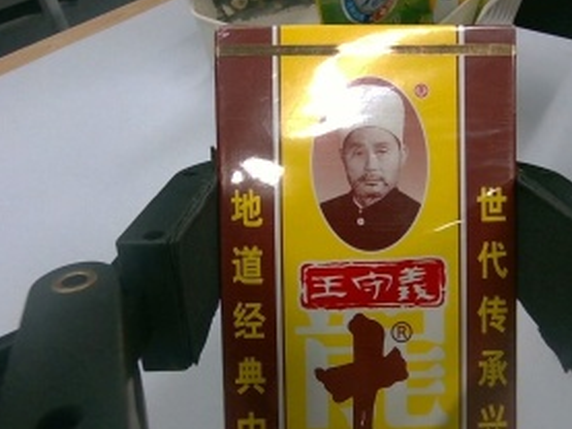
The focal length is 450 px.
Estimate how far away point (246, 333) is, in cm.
9.0
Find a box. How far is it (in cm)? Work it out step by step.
Position in the image: (366, 108)
Edges: (222, 244), (515, 242)
Size in the image = √((515 - 222)² + (244 - 242)²) = 293 px
Actual size ≈ 6.0 cm
Depth = focal length × actual size / size in the image = 450 × 6.0 / 293 = 9.2 cm
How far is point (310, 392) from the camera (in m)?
0.090
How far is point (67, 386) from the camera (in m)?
0.049
